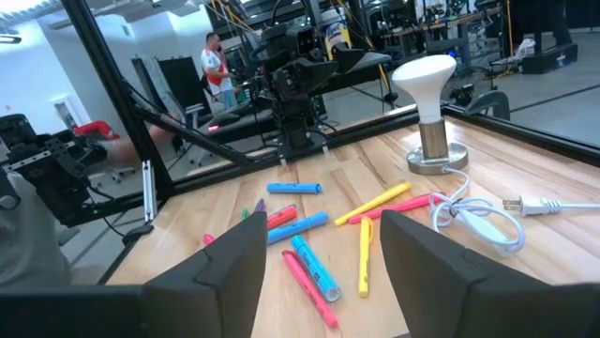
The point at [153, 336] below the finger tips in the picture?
Yes.
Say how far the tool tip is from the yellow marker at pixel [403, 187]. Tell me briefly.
I'd put it at 39.1 cm.
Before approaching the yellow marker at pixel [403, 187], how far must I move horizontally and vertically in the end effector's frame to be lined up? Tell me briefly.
Shift 15.3 cm right and 13.2 cm down.
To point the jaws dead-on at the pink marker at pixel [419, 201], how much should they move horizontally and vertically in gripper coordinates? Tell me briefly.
Move 15.9 cm right and 13.2 cm down.
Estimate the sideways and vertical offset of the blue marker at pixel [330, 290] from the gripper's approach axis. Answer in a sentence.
It's 2.3 cm right and 16.6 cm down in the gripper's frame.
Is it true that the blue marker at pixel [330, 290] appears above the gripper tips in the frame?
No.
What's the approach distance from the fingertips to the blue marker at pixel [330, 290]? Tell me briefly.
Roughly 15.0 cm ahead of the tips.
